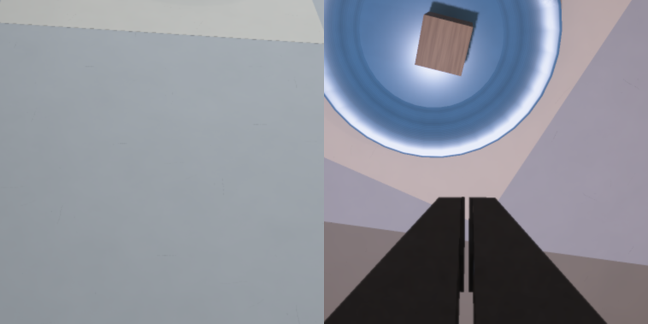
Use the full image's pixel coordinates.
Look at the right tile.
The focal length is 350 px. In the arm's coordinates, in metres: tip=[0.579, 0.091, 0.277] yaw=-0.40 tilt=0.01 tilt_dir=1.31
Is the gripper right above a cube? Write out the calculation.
Cube: pixel (443, 42)
Going straight down, the gripper lands at: (469, 50)
Gap right in the image: about -0.025 m
Gap up in the image: about 0.015 m
Image right, in the arm's axes = (cos(yaw), sin(yaw)) = (cos(-0.40), sin(-0.40)) = (0.921, -0.389)
Image up, in the arm's axes = (-sin(yaw), cos(yaw)) = (0.389, 0.921)
Move = gap right * image right + gap up * image up = -0.025 * (0.921, -0.389) + 0.015 * (0.389, 0.921) = (-0.017, 0.024) m
Goal = tip + move = (0.579, 0.091) + (-0.017, 0.024) = (0.562, 0.115) m
Length of the move = sqrt((-0.017)^2 + 0.024^2) = 0.029 m
Lined up (within 0.02 m)? 0.029 >= 0.02, so no
